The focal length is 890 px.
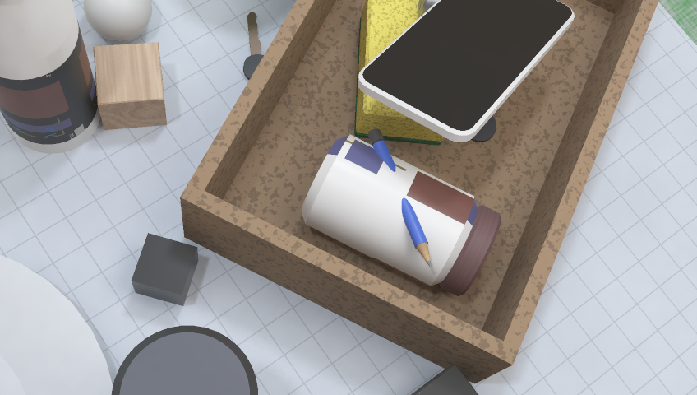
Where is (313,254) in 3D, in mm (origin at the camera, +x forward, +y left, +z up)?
(482, 19, -31)

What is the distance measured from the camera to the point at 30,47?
444mm

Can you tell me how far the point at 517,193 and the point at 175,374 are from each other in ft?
0.912

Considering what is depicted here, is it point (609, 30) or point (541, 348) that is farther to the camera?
point (609, 30)

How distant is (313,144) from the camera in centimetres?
58.2

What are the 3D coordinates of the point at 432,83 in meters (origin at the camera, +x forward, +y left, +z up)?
(0.497, -0.047, 0.063)

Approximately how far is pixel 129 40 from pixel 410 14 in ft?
0.610

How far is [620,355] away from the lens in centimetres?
56.7

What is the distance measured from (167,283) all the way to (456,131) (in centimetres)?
18.5

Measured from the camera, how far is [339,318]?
550mm

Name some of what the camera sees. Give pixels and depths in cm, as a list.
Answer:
- block (130, 85): 53.8 cm
- phone (463, 61): 51.4 cm
- cube (165, 269): 51.4 cm
- pen (406, 206): 51.0 cm

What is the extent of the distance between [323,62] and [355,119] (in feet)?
0.157

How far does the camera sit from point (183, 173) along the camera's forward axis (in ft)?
1.858

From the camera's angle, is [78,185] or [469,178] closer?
[78,185]

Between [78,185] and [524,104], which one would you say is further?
[524,104]

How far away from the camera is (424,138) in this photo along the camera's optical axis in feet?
1.915

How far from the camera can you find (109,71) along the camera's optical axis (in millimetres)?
540

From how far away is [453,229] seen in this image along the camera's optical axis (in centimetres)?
51.1
